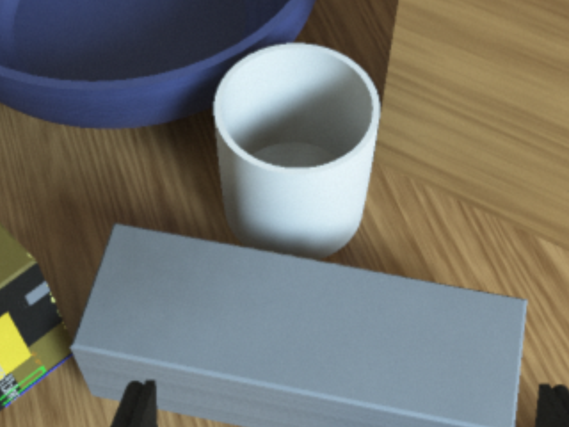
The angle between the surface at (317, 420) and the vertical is 0°.
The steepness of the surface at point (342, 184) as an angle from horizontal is 90°.
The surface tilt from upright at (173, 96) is 6°.
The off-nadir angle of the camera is 33°.
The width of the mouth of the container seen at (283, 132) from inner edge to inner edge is 5 centimeters.
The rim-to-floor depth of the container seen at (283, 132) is 5 centimeters.
